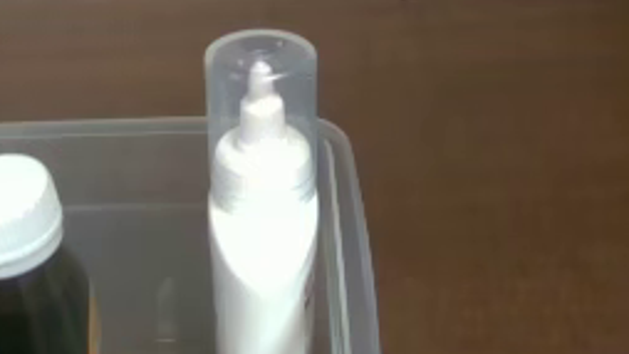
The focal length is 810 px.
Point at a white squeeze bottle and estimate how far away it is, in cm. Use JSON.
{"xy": [263, 159], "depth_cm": 21.0}
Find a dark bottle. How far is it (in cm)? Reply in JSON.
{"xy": [33, 315], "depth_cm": 20.2}
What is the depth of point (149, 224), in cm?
28.1
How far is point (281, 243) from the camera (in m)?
0.21
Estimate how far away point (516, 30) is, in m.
0.53
